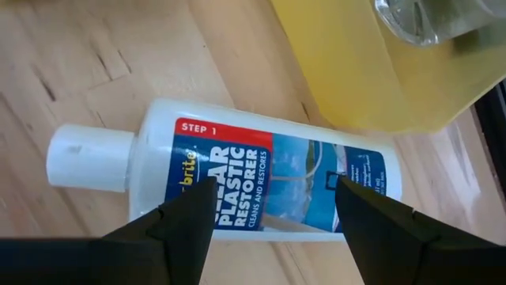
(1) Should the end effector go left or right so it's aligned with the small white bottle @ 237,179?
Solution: left
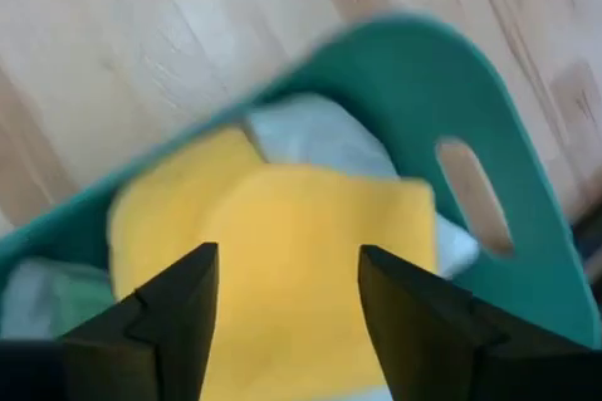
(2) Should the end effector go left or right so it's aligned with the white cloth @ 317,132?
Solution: right
